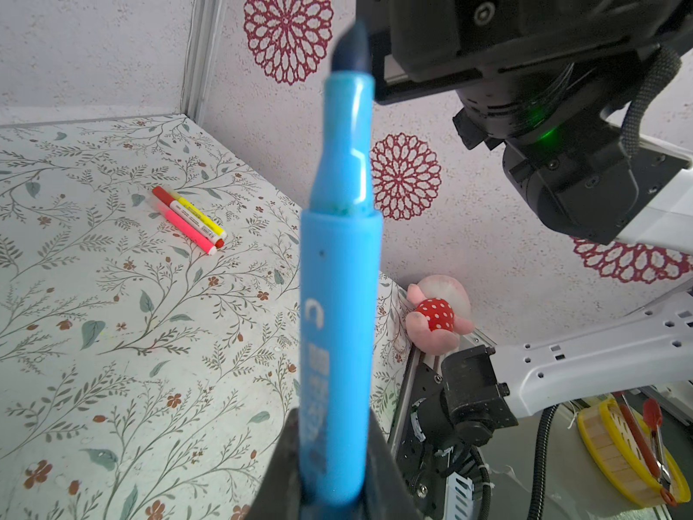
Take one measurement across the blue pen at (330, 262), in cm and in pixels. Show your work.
Actual span ≈ 1.4 cm
Edges: (300, 262), (379, 264)
Apparent span = sqrt((379 - 300)^2 + (264 - 262)^2) = 79 px
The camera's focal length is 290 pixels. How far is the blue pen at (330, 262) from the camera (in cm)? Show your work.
Distance from the camera = focal length * actual span / apparent span = 290 * 1.4 / 79 = 5.1 cm
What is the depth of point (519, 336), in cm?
64.2
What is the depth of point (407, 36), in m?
0.087
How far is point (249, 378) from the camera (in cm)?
36.4
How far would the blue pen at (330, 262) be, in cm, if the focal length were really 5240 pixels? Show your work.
Distance from the camera = focal length * actual span / apparent span = 5240 * 1.4 / 79 = 92.9 cm
